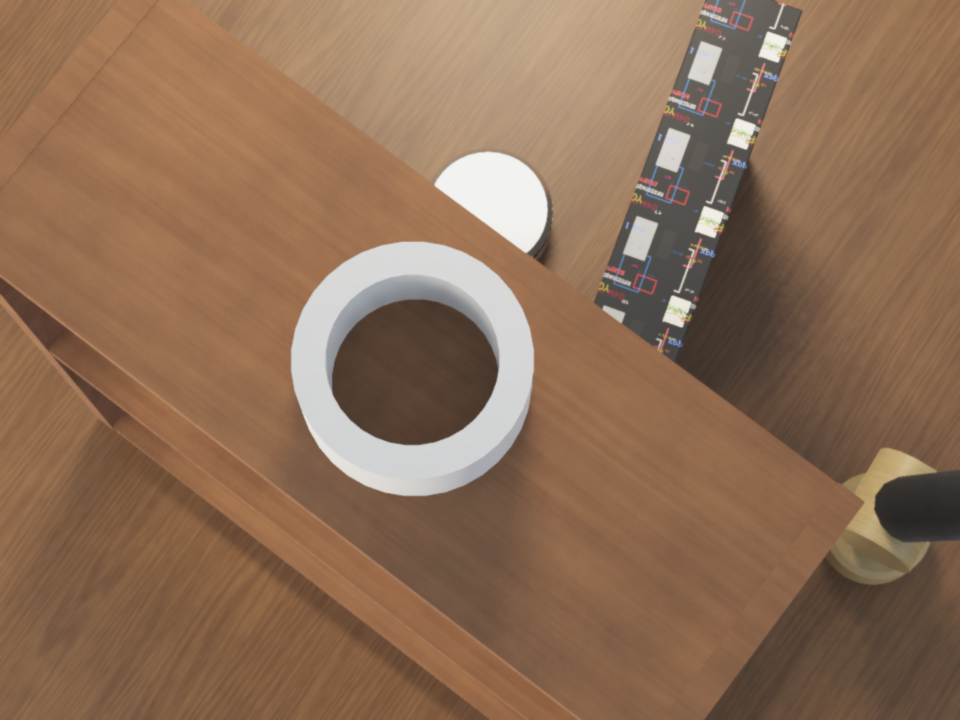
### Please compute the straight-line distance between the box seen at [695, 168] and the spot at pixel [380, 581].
Somewhere around 0.9 feet.

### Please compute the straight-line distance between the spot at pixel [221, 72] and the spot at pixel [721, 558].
Somewhere around 1.1 feet.

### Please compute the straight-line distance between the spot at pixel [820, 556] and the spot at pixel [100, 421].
Somewhere around 2.2 feet.

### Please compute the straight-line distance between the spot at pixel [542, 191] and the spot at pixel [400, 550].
Somewhere around 1.8 feet.

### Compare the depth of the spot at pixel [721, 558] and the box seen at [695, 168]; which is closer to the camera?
The nearer one is the spot at pixel [721, 558].

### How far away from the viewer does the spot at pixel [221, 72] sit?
3.8 feet from the camera.

